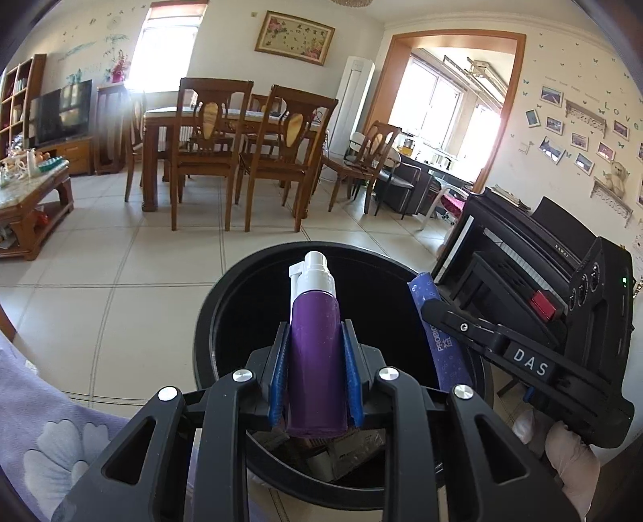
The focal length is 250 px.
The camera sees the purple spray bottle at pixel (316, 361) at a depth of 9.7 cm.
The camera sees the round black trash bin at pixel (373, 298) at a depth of 33.2 cm.
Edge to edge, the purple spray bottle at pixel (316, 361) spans 2.2 cm.
